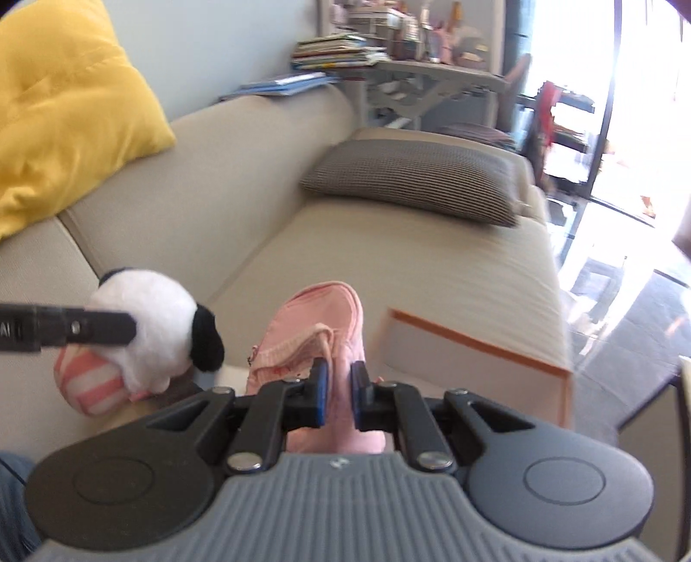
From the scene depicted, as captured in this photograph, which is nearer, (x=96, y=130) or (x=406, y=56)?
(x=96, y=130)

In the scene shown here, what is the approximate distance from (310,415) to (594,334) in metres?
1.342

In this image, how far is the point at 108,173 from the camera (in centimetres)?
38.1

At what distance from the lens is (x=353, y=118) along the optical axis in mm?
1043

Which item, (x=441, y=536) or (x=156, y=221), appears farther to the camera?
(x=156, y=221)

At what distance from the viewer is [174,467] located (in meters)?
0.049

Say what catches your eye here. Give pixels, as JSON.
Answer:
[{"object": "pink pouch", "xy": [320, 320]}]

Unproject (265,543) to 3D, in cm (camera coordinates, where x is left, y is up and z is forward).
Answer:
(1.0, -3.5, 3.5)

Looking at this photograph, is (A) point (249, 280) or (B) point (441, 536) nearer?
(B) point (441, 536)

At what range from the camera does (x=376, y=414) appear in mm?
92

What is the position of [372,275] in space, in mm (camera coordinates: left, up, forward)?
(-57, 29, 556)

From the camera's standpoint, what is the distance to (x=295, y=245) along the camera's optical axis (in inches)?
25.50

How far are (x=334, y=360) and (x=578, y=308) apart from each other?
4.510 feet

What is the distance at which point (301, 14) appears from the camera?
892 mm

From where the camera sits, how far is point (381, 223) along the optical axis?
0.676 metres

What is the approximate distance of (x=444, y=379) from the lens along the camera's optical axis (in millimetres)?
385

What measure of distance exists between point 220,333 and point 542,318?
0.540 m

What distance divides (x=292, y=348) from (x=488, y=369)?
266 millimetres
